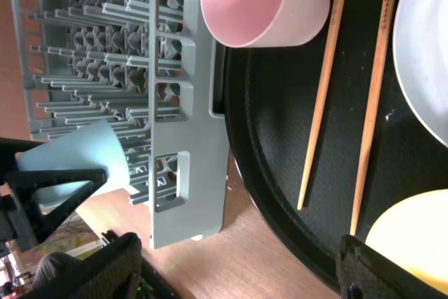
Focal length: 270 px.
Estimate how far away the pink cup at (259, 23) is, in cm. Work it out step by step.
Actual span ≈ 9.5 cm
Edges: (206, 23), (323, 23)
Span in the image = 323 - 206 = 117 px
Depth = focal length · actual span / span in the image = 270 · 9.5 / 117 = 21.9 cm
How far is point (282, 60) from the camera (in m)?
0.26
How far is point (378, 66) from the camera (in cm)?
20.0
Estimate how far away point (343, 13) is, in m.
0.21
